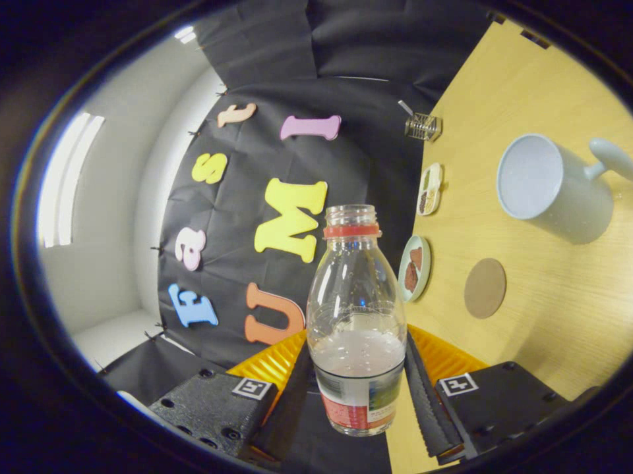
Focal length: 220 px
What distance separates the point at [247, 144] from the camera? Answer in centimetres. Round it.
about 97 centimetres

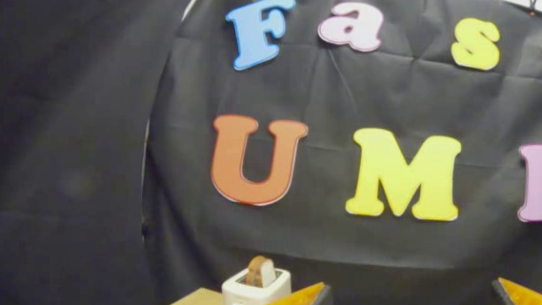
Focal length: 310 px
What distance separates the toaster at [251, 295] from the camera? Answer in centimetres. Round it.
about 62 centimetres

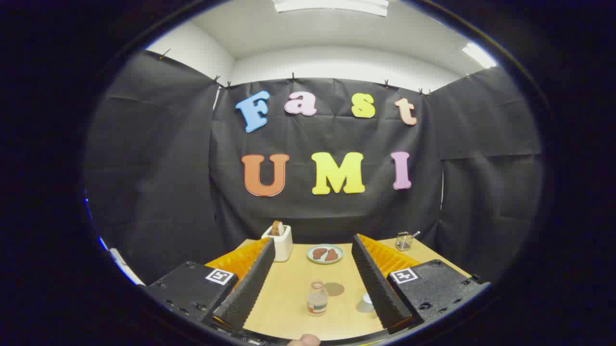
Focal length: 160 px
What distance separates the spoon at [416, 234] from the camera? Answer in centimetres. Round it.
about 69 centimetres

